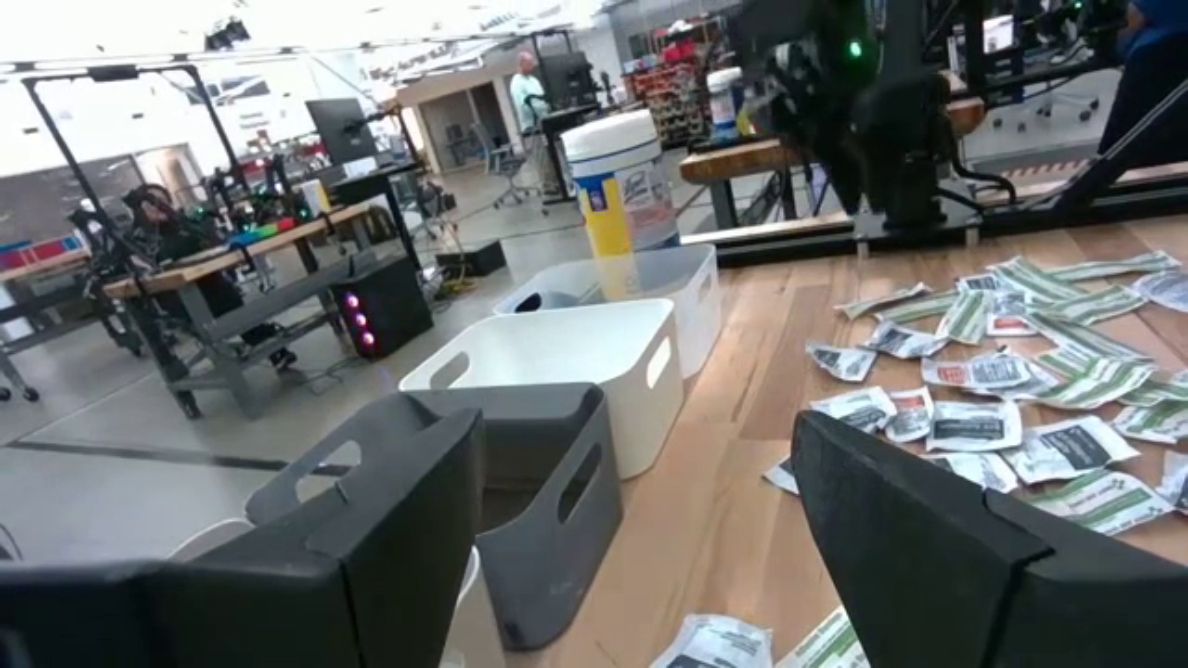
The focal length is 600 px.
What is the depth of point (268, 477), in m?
2.45
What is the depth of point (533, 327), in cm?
54.1
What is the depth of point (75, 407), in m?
4.25
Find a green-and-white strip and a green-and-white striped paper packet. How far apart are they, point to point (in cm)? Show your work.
Green-and-white strip: at (1086, 308), depth ≈ 46.1 cm
Green-and-white striped paper packet: at (962, 323), depth ≈ 48.5 cm
Difference across the image ≈ 8.4 cm
Depth difference = 48.5 − 46.1 = 2.4 cm
Distance = √(difference across the image² + depth difference²) = √(8.4² + 2.4²) = 8.7 cm
